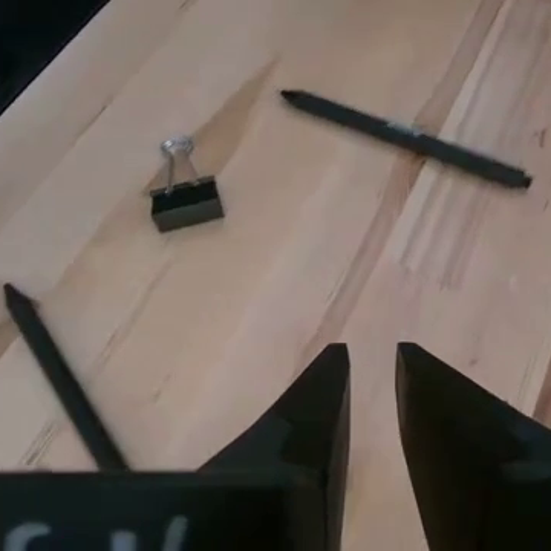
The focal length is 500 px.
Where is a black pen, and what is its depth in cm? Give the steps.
Location: (387, 130)
Edge pixels: (282, 91), (531, 183)
Size in the image = √((531 - 282)² + (183 - 91)²) = 265 px
Real size ≈ 13.9 cm
Depth = focal length × real size / size in the image = 500 × 13.9 / 265 = 26.2 cm
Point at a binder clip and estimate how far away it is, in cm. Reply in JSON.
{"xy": [187, 205], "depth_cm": 23.5}
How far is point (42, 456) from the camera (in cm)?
20.1
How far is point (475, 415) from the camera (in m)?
0.071
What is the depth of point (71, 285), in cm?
23.3
